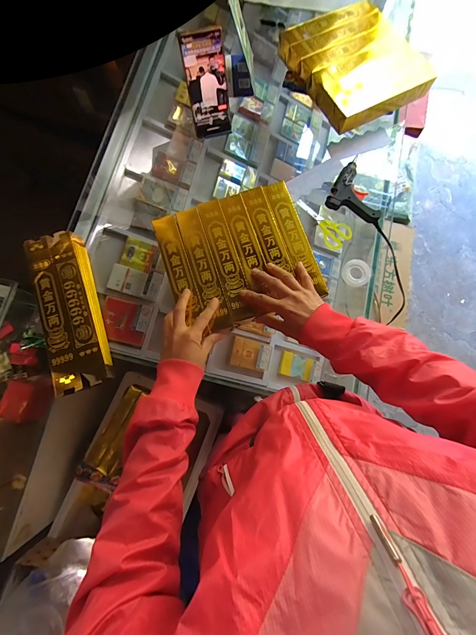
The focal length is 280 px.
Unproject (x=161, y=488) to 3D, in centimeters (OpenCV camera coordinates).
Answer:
(-8.8, 19.6, 32.6)

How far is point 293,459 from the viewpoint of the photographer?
0.23 m

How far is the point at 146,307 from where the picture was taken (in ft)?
1.89

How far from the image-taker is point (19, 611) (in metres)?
0.63

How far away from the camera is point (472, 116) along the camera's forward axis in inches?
63.97

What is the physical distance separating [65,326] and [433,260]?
5.203ft

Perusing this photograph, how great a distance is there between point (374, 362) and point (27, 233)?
5.889ft

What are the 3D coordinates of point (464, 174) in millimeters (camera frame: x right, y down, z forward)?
(1163, -733, 1455)

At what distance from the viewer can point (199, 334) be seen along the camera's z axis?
0.43 m

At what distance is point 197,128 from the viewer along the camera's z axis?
0.58 meters

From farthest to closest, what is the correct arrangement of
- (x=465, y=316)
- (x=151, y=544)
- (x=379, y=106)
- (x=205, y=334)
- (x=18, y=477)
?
(x=465, y=316)
(x=18, y=477)
(x=379, y=106)
(x=205, y=334)
(x=151, y=544)

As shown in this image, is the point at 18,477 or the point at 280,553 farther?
the point at 18,477

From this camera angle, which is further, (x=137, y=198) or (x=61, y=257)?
(x=137, y=198)

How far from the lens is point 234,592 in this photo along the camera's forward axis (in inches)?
6.39

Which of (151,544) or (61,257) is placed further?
(61,257)

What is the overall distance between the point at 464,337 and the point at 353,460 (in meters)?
1.45

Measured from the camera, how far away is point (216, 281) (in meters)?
0.49

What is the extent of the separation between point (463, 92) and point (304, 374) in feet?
6.61

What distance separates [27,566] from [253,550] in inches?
32.98

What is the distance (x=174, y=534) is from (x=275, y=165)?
2.554 ft

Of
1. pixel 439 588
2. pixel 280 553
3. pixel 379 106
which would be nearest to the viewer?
pixel 439 588

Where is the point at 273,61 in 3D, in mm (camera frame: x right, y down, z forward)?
(94, -668, 742)

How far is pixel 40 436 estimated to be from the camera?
0.72 metres
